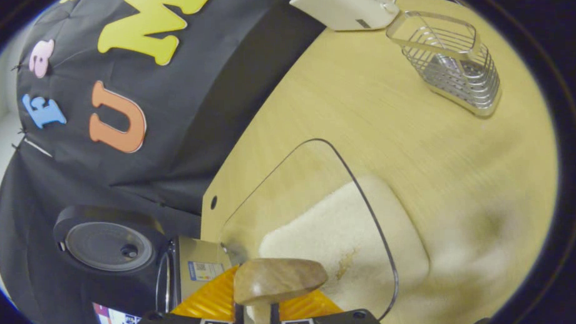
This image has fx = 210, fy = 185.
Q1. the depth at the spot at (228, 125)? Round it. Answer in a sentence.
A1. Seen from the camera, the spot at (228, 125) lies at a depth of 70 cm.

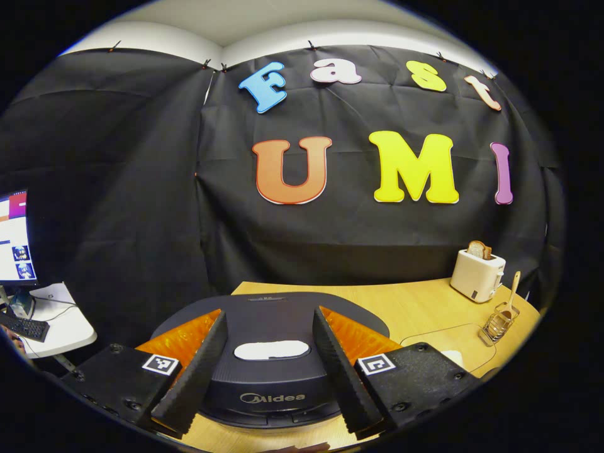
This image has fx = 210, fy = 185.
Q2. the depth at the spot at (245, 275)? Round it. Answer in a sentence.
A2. Seen from the camera, the spot at (245, 275) lies at a depth of 88 cm.

